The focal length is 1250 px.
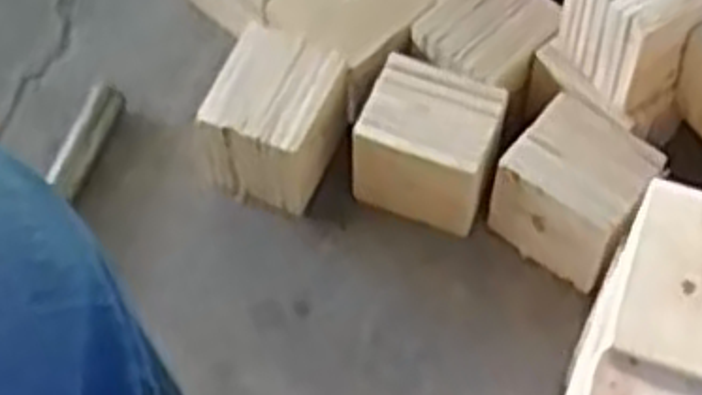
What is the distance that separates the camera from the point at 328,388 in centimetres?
83.4

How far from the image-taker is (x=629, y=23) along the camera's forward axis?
80.4 centimetres

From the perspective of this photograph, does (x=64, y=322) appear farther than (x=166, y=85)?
No

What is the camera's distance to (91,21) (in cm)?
101.8

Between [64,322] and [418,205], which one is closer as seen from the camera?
[64,322]

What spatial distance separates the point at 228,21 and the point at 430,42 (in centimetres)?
16.4

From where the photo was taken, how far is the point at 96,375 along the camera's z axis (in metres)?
0.401

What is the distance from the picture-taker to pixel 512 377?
844 mm

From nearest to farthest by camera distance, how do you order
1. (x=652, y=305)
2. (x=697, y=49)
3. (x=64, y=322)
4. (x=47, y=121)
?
(x=64, y=322) → (x=652, y=305) → (x=697, y=49) → (x=47, y=121)

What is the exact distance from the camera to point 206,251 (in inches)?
35.57

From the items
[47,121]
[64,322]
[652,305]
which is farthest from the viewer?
[47,121]

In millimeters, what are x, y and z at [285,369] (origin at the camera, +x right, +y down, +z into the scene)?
(-44, 117, 865)

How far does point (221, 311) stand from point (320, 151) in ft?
0.433

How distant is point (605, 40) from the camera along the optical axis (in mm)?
827

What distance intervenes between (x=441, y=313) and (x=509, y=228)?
0.253ft

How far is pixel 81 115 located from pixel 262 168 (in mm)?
149

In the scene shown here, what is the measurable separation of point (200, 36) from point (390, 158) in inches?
8.63

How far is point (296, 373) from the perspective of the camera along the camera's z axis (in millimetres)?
858

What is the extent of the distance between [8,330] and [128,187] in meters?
0.560

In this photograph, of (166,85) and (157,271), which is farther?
(166,85)

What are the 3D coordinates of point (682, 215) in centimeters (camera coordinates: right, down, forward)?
(15.3, 0.8, 57.3)

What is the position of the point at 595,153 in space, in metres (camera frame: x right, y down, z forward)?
(0.171, -0.031, 0.867)

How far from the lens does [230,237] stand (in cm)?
91.0
